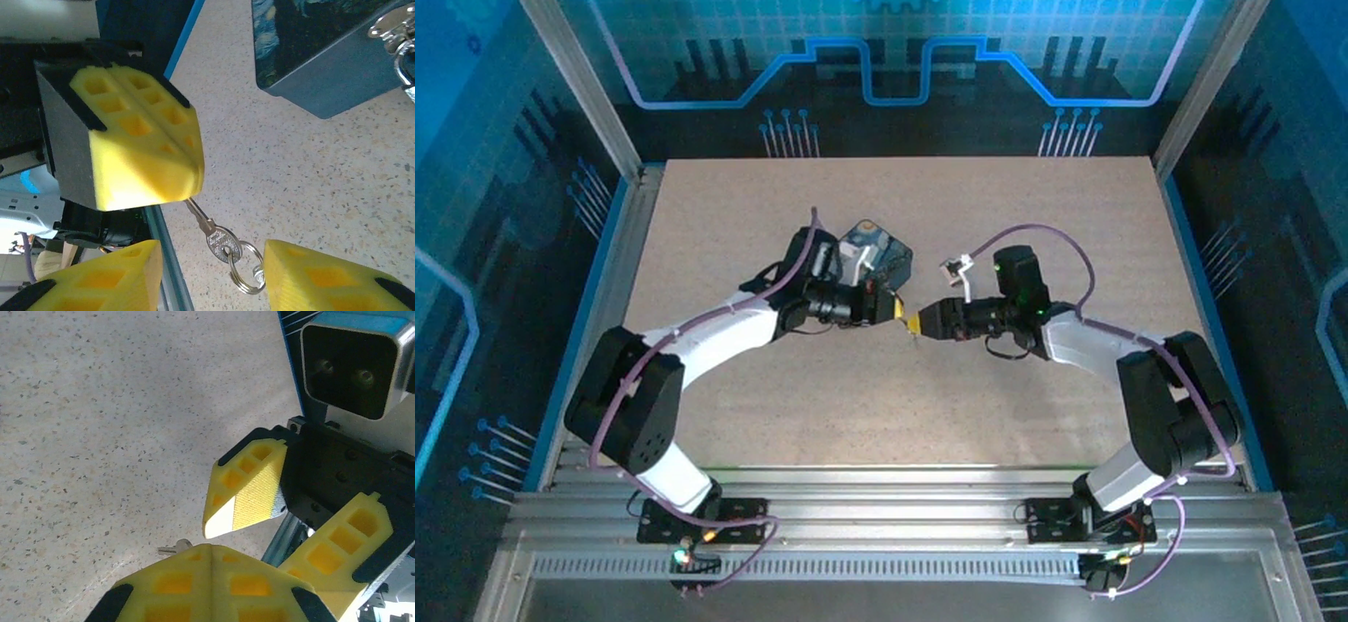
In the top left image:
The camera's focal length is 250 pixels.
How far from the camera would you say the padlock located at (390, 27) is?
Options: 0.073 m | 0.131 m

0.131 m

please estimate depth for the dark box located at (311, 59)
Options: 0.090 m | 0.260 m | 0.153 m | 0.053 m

0.153 m

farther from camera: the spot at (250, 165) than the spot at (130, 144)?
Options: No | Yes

Yes

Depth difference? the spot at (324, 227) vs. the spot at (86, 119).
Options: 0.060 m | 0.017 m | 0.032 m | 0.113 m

0.113 m

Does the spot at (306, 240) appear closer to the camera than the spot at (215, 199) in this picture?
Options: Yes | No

Yes

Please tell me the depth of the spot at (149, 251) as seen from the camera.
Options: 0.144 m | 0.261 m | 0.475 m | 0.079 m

0.079 m

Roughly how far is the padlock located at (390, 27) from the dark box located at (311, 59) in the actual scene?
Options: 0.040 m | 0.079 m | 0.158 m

0.040 m

